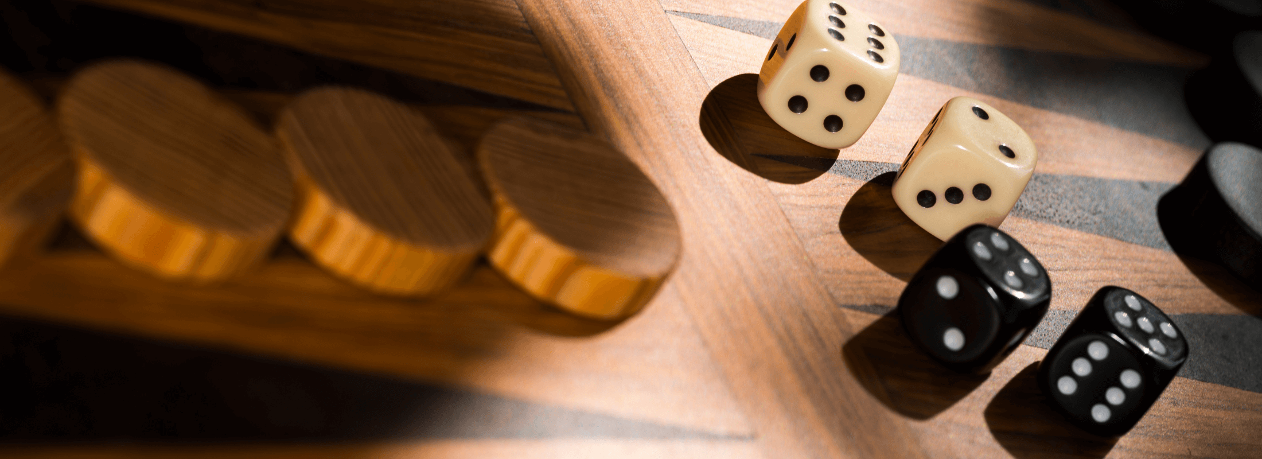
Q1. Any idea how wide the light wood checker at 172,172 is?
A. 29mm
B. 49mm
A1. A

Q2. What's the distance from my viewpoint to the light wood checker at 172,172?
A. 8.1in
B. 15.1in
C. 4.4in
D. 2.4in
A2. C

